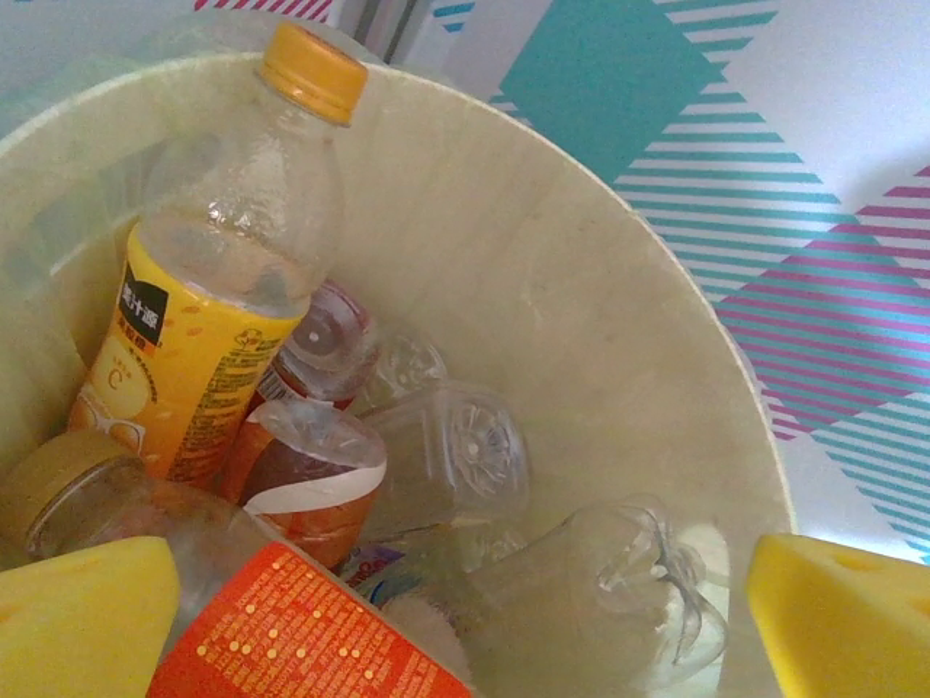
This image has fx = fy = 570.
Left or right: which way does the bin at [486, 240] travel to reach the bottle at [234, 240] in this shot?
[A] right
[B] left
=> [B] left
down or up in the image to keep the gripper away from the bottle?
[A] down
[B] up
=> [A] down
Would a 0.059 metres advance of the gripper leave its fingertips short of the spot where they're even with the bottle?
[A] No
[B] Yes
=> [B] Yes
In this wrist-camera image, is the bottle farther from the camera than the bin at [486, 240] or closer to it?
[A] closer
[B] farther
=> [A] closer
